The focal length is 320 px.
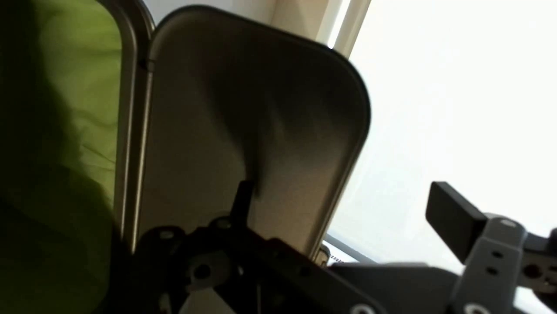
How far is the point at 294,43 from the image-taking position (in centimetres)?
13.0

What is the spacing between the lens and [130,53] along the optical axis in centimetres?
15.3

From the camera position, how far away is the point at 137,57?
15.3 centimetres

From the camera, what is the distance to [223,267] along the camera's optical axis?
0.380 ft

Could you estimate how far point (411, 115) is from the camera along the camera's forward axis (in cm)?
62.6

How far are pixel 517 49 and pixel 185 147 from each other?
0.610 m

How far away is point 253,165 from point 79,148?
120 mm

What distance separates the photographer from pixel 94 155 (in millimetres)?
197

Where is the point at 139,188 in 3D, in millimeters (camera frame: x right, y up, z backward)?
(-82, -17, -186)

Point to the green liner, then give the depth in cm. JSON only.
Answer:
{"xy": [93, 108], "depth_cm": 18.7}

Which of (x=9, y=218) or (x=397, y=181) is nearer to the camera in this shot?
(x=9, y=218)

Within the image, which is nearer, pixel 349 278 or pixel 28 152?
pixel 349 278

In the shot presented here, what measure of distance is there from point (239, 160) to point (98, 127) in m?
0.093

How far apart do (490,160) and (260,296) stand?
2.058ft

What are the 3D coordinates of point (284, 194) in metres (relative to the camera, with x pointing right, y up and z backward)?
(0.002, -0.018, -0.159)

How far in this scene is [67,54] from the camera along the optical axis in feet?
0.595

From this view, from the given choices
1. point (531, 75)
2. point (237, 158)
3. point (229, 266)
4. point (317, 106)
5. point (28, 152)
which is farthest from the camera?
point (531, 75)

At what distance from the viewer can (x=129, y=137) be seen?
172mm
